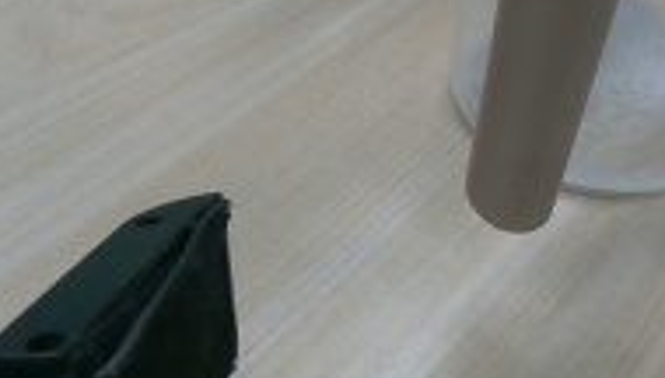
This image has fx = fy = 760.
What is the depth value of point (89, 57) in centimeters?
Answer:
about 21.3 centimetres
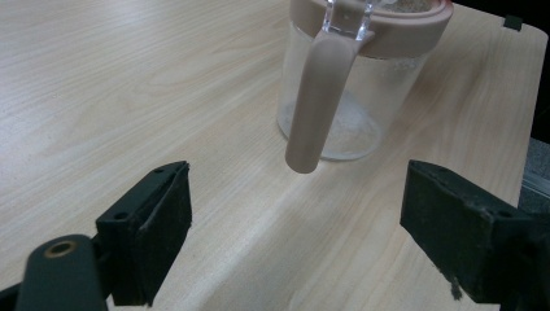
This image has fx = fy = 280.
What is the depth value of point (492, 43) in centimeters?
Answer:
about 33.1 centimetres
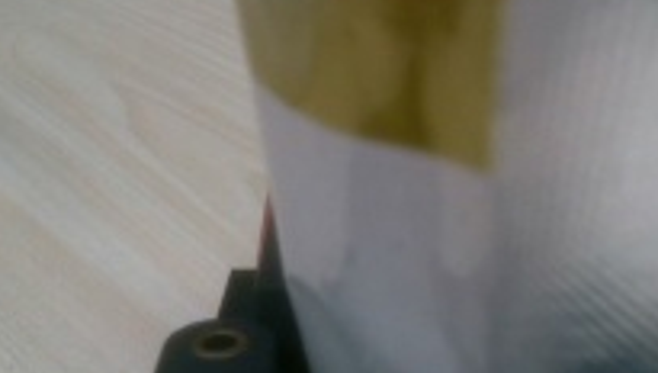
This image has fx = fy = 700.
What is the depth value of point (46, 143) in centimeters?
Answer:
about 25.7 centimetres
